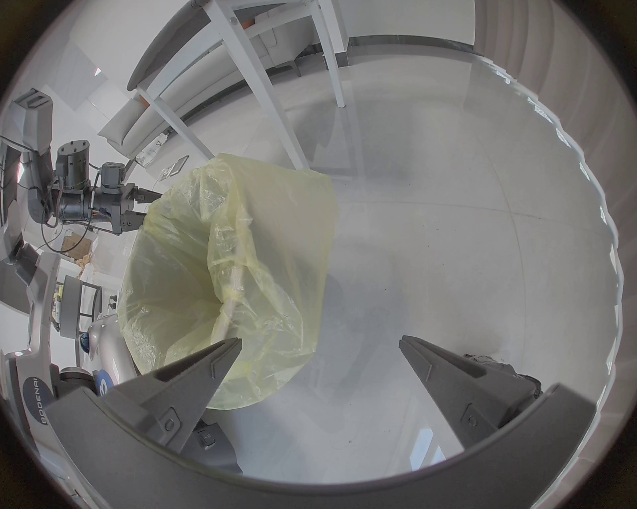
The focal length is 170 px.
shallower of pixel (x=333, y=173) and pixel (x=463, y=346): pixel (x=463, y=346)
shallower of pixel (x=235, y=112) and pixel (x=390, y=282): pixel (x=390, y=282)
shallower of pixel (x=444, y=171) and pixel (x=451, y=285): pixel (x=451, y=285)
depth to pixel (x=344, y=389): 25.5 cm
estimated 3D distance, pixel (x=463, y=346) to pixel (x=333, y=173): 46.7 cm
